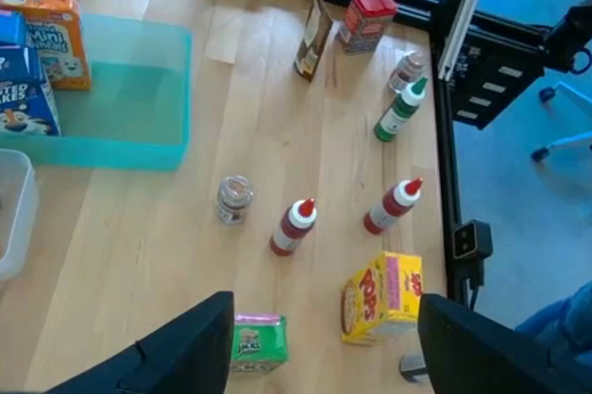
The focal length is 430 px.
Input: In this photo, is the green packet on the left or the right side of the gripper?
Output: Left.
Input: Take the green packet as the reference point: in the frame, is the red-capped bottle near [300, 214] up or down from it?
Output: Up.
